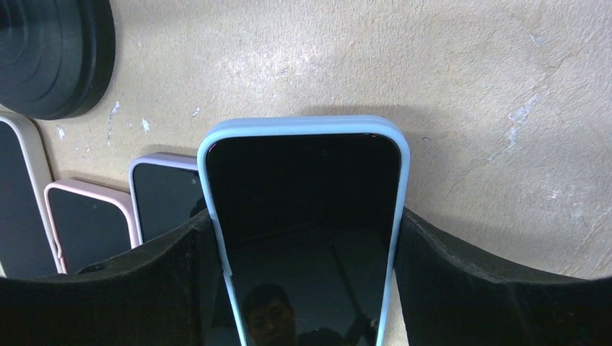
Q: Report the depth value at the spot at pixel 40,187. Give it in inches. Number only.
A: 8.3
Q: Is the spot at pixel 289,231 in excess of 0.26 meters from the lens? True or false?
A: False.
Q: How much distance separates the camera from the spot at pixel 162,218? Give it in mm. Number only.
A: 183
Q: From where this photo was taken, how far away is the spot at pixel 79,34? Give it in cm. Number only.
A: 15.5
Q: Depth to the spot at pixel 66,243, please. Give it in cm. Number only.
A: 21.8
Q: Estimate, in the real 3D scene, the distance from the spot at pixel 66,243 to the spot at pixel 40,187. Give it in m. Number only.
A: 0.042
